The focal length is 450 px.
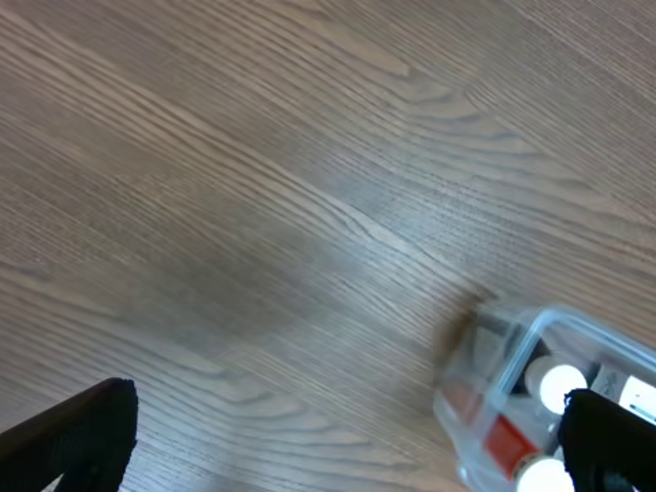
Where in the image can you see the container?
(551, 335)

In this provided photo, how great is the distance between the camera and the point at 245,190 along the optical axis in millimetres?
349

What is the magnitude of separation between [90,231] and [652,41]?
1.609 feet

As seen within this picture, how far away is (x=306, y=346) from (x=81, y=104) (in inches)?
9.85

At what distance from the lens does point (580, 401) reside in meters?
0.09

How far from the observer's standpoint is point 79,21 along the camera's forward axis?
0.33 meters

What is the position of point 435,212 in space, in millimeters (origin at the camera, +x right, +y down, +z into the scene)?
(88, -28, 362)

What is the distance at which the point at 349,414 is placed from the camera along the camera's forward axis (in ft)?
1.20

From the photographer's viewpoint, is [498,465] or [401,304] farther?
[401,304]

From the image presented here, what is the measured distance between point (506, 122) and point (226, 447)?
1.152ft

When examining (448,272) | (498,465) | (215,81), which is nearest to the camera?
(498,465)

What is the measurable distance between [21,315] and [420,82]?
35.6 cm

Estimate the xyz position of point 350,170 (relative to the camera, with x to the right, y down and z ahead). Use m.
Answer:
(0.018, -0.060, 0.354)

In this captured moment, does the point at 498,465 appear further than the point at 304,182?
No

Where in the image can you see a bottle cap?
(562,386)

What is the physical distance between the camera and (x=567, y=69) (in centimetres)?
36.5

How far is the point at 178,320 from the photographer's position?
350 mm

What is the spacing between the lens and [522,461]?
24.6 centimetres

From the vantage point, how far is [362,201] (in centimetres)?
35.6
